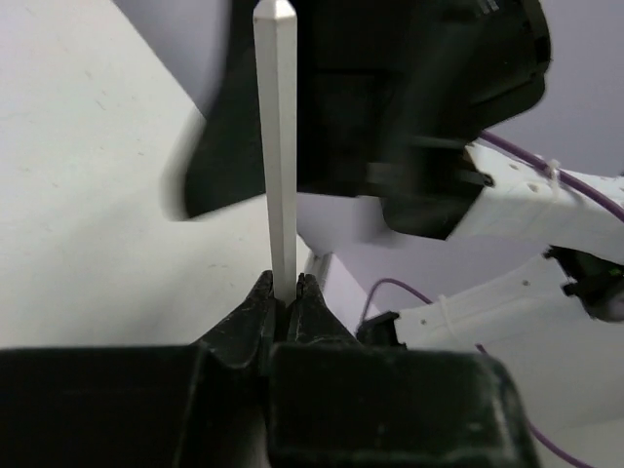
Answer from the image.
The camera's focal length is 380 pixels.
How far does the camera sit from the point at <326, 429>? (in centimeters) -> I'd say 3cm.
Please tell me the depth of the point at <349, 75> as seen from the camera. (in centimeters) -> 15cm.
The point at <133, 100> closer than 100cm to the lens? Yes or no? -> yes
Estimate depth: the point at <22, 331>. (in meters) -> I'd say 0.28m.
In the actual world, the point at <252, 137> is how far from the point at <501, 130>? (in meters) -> 0.54m
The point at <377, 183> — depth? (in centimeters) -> Somewhere near 17cm.
